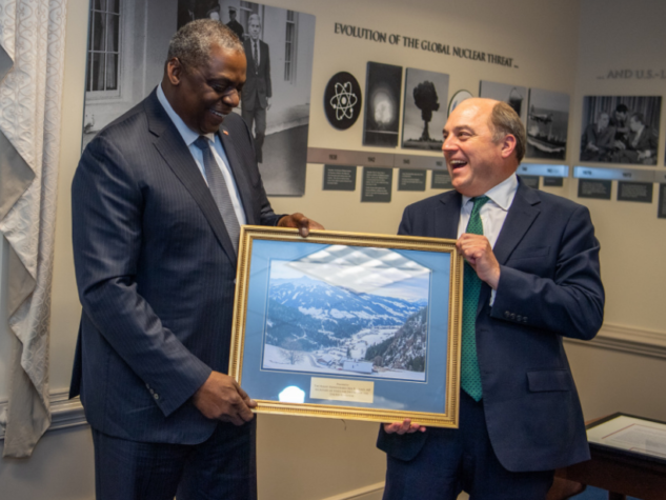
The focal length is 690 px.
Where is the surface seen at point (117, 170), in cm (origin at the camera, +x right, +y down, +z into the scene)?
(-65, -24, 209)

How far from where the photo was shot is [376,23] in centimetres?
420

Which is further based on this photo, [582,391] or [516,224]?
[582,391]

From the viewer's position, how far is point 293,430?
4.10 metres

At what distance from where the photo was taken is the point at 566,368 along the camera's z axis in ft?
7.60

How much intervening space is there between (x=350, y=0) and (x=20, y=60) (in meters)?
2.00

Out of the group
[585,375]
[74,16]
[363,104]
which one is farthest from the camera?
[585,375]

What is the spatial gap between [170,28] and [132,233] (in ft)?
5.12

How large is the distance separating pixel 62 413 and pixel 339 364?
1.58 meters

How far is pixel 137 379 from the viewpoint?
2189mm

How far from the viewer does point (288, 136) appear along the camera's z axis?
12.5ft

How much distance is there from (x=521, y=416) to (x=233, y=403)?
2.99 ft

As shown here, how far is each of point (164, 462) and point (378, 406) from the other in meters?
0.71

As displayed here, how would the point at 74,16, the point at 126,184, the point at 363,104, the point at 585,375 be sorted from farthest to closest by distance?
1. the point at 585,375
2. the point at 363,104
3. the point at 74,16
4. the point at 126,184

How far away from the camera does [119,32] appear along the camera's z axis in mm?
3132

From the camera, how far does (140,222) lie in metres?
2.15

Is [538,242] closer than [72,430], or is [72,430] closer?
[538,242]

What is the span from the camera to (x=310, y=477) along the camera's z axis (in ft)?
13.9

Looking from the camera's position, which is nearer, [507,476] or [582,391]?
[507,476]

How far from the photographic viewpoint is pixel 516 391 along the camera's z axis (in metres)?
2.19

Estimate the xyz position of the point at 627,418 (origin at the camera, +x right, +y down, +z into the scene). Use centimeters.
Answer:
(135, 77, 311)

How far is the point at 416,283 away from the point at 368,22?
2.42 metres

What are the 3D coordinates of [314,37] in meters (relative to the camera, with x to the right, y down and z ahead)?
(-0.11, -1.20, 3.87)
